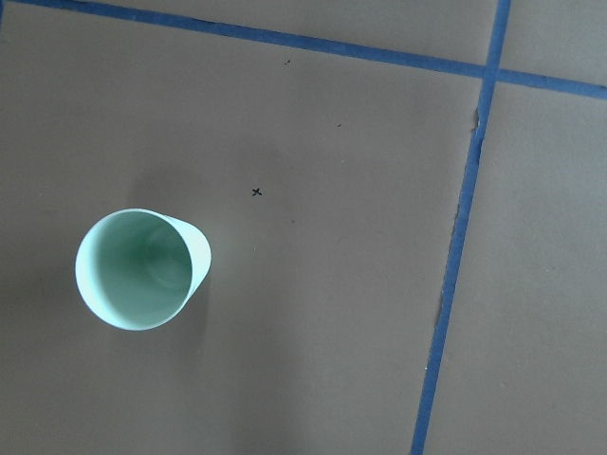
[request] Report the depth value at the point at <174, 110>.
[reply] 35.2 cm
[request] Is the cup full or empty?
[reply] The cup looks empty.
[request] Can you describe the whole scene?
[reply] A pale green cup sits on the left of a dull grey surface, with its open end facing the camera. Blue lines run across the surface and meet near the top right, and a small black cross is marked near the cup.
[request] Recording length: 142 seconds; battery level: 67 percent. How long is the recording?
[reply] 142 seconds
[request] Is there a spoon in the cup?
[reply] No, there isn't.
